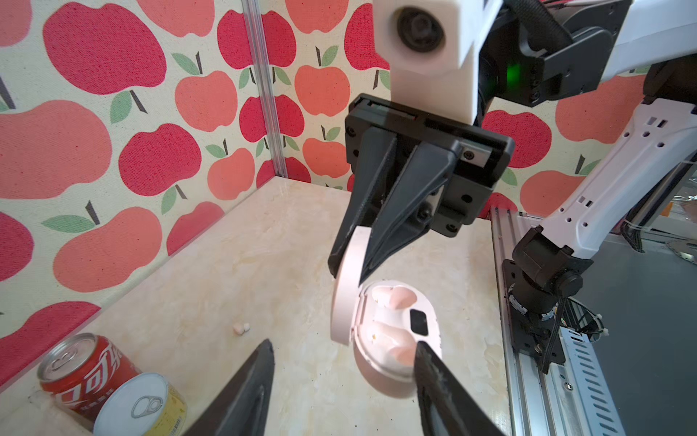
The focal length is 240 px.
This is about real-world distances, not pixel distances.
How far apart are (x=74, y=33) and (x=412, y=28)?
626mm

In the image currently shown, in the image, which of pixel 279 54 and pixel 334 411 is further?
pixel 279 54

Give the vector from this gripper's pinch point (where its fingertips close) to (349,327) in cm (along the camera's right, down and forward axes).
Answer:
(0.2, -0.8, 0.2)

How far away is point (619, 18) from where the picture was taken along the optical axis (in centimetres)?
16.4

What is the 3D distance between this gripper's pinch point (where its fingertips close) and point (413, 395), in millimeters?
34

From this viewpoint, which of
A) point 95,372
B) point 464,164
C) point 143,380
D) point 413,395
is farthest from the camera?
point 143,380

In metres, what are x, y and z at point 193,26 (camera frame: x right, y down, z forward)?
(-0.359, -0.418, 0.582)

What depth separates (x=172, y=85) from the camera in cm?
56.7

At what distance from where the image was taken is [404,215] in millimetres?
123

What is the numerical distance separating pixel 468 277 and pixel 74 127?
792mm

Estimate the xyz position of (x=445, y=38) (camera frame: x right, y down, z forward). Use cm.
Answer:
(3.2, -5.2, 7.7)

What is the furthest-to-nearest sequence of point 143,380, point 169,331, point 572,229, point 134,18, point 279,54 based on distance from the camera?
1. point 279,54
2. point 134,18
3. point 169,331
4. point 572,229
5. point 143,380

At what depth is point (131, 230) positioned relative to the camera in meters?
0.54

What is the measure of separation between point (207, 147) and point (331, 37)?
1.431ft

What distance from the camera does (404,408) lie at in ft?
1.12

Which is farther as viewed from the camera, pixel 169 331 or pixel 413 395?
pixel 169 331

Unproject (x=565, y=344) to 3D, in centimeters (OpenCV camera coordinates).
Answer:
(36.2, 20.1, 39.8)

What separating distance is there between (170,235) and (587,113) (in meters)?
1.00

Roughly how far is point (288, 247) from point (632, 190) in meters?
0.59

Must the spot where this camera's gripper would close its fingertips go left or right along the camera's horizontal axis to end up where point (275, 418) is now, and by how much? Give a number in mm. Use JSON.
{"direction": "left", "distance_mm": 94}

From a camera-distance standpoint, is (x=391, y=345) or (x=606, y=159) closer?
(x=391, y=345)

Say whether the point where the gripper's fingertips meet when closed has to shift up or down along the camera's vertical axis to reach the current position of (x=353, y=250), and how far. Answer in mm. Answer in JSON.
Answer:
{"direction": "up", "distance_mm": 35}

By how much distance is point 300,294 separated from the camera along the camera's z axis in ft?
1.62

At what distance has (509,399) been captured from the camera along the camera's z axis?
13.59 inches

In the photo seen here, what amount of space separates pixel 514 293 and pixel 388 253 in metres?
0.44

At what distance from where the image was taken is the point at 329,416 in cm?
33.7

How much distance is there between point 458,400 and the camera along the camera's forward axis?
0.07 meters
